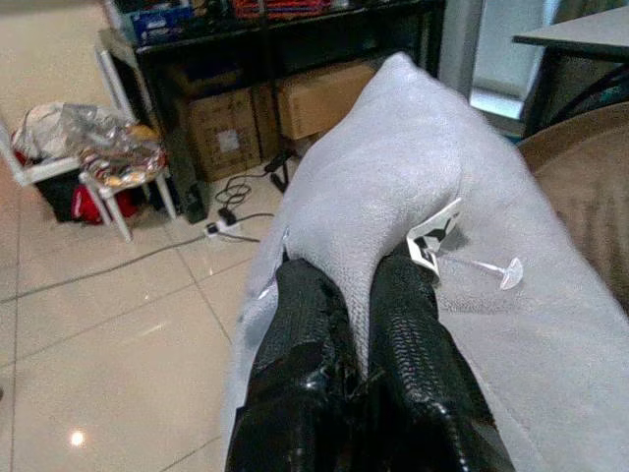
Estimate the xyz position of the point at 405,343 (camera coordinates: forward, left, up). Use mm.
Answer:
(61, -14, -17)

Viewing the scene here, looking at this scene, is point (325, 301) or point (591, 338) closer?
point (325, 301)

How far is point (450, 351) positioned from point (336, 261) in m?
0.026

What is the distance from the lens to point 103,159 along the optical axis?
140.1cm

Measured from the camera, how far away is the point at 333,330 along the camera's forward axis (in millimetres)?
65

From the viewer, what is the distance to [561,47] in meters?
0.824

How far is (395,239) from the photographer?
8.5 centimetres

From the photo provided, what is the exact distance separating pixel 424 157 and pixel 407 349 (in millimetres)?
71

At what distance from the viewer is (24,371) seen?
1124mm

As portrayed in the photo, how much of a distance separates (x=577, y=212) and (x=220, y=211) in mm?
1235

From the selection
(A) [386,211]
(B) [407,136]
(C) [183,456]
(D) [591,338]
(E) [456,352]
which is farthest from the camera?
(C) [183,456]

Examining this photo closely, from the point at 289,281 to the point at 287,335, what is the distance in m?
0.013

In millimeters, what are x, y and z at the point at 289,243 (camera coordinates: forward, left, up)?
(90, 6, -2)

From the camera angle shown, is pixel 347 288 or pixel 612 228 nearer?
pixel 347 288

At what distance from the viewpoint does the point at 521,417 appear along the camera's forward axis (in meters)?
0.093

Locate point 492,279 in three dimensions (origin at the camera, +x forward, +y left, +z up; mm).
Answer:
(119, -52, -14)

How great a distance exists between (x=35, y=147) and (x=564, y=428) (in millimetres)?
1974

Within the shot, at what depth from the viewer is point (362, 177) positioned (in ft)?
0.322

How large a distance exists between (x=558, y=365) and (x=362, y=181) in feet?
0.223

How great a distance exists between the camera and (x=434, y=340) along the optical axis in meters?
0.062

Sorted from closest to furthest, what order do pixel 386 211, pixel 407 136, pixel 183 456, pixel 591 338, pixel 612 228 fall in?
pixel 386 211 < pixel 591 338 < pixel 407 136 < pixel 612 228 < pixel 183 456

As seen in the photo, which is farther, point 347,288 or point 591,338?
point 591,338

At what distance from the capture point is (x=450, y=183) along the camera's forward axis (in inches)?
4.45
